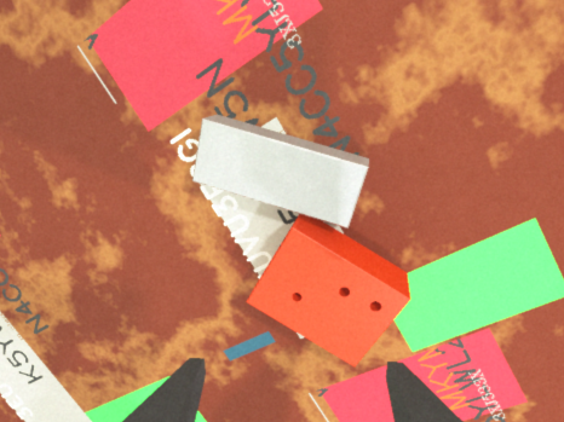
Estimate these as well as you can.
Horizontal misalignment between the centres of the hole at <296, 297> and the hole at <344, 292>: 2.4 cm
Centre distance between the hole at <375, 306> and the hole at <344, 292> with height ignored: 1.7 cm
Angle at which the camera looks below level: 69 degrees
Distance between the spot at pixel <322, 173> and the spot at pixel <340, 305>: 6.6 cm
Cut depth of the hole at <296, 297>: 0.6 cm
